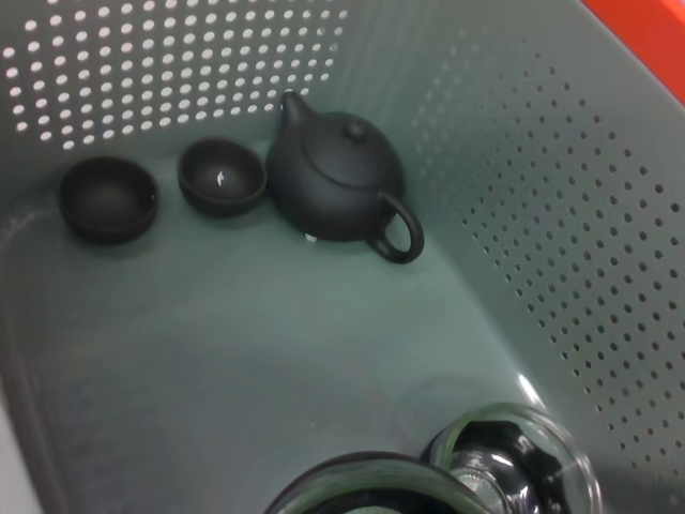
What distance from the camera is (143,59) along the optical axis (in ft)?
1.002

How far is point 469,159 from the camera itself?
0.355 metres

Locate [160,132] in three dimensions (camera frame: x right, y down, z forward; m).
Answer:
(-0.101, -0.069, 0.347)

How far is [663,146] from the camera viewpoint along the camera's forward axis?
264 mm

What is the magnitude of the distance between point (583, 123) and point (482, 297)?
0.123 m

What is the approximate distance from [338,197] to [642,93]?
5.98 inches

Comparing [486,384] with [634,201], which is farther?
[486,384]

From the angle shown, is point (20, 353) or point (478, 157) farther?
point (478, 157)

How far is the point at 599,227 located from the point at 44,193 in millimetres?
272

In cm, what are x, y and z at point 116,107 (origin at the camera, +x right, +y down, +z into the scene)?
(-11.4, -7.5, 31.9)

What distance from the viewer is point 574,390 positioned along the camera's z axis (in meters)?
0.338

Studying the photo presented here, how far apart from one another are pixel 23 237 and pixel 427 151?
22.1 cm

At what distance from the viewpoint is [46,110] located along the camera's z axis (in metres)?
0.298

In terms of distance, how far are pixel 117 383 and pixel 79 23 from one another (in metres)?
0.157

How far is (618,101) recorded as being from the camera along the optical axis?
0.900 ft

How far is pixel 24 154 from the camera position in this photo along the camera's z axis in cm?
30.8

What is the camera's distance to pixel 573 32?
28.2 centimetres

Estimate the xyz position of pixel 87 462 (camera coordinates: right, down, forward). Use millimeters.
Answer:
(-110, 84, 274)

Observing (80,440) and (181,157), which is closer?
(80,440)

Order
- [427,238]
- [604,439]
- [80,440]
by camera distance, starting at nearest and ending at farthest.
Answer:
[80,440] < [604,439] < [427,238]

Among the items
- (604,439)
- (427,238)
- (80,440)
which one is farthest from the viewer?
(427,238)

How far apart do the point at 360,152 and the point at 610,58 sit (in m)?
0.136

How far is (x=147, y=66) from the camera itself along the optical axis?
0.309 meters
